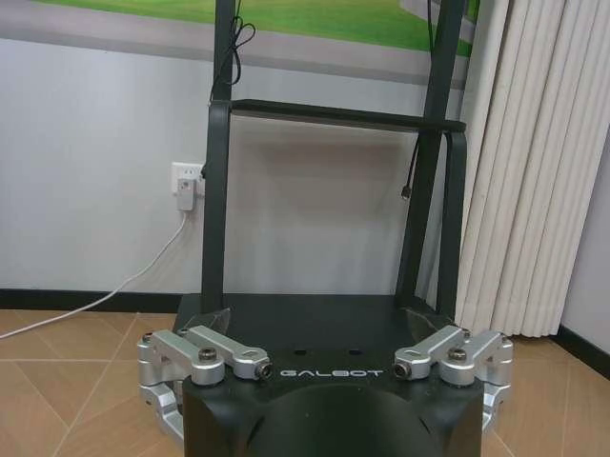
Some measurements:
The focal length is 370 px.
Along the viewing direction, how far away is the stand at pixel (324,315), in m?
About 0.951 meters.
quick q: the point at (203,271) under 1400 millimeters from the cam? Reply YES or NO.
YES.
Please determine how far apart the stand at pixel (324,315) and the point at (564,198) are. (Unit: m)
approx 0.697 meters
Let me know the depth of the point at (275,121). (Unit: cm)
Around 96.6 centimeters.
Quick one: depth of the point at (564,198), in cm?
About 96.4 centimeters.
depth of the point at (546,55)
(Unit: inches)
I'd say 34.3 inches.
